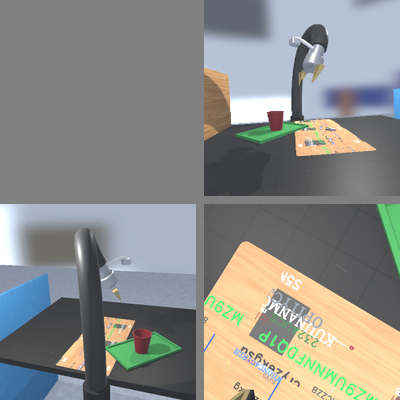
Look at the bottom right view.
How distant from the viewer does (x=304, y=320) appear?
0.346 meters

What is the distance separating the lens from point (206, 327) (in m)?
0.369

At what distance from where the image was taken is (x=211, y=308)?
370mm

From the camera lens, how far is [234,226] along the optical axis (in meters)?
0.373

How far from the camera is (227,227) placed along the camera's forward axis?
37.4 cm

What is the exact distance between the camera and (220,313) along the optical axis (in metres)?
0.367

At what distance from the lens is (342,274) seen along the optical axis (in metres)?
0.341

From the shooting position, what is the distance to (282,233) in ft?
1.181

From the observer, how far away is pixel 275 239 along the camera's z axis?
0.361m
